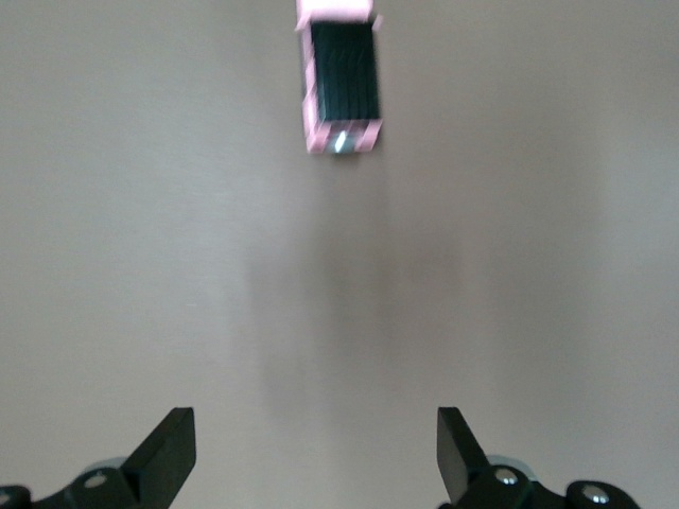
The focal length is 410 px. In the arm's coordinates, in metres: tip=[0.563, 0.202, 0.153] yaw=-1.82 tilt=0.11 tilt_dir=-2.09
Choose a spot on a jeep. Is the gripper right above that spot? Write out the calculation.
Jeep: pixel (343, 91)
Going straight down, the gripper lands at: (307, 316)
Gap right in the image ≈ 0.027 m
Gap up in the image ≈ 0.160 m
Image right, in the arm's axes = (cos(yaw), sin(yaw)) = (cos(-1.82), sin(-1.82)) = (-0.247, -0.969)
Image up, in the arm's axes = (-sin(yaw), cos(yaw)) = (0.969, -0.247)
Move = gap right · image right + gap up · image up = 0.027 · (-0.247, -0.969) + 0.160 · (0.969, -0.247) = (0.148, -0.066) m
New position = tip + move = (0.563, 0.202) + (0.148, -0.066) = (0.711, 0.136) m
Distance to move = √(0.148² + (-0.066)²) = 0.162 m
Lined up (within 0.02 m)? 0.162 ≥ 0.02, so no
